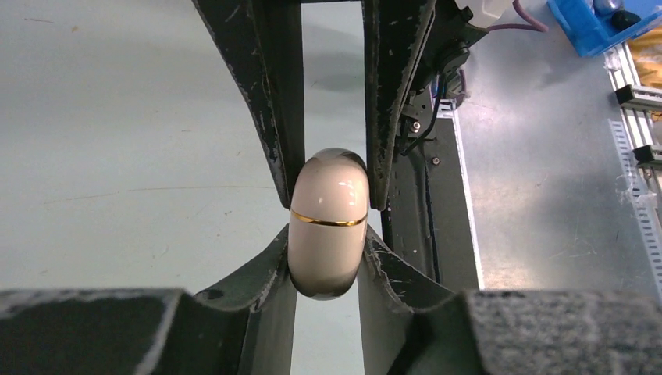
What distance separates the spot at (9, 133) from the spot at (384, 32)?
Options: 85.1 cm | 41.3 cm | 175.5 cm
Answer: 41.3 cm
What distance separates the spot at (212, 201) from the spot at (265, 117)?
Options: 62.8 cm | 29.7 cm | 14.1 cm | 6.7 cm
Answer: 29.7 cm
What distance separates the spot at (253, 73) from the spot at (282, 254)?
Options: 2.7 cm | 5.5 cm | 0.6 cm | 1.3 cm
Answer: 5.5 cm
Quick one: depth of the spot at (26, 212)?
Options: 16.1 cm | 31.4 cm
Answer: 31.4 cm
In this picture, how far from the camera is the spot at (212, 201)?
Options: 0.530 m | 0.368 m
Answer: 0.368 m
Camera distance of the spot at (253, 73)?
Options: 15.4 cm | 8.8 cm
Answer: 8.8 cm
